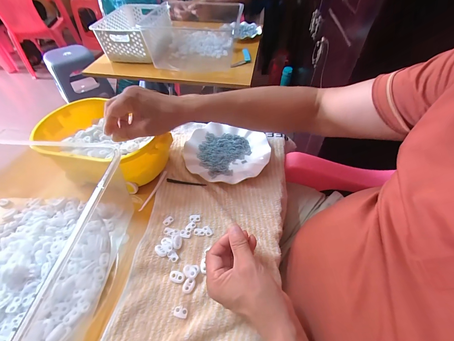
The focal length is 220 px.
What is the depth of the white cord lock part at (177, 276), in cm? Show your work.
Opposite edges: (169, 277), (184, 277)
True span: about 2.3 cm
Span in pixels = 184 - 169 = 15 px
Depth = focal length * true span / span in pixels = 220 * 2.3 / 15 = 33.7 cm
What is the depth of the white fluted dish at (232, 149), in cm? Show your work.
Opposite edges: (182, 153), (270, 153)
True span: about 19.4 cm
Span in pixels = 270 - 182 = 88 px
Depth = focal length * true span / span in pixels = 220 * 19.4 / 88 = 48.5 cm
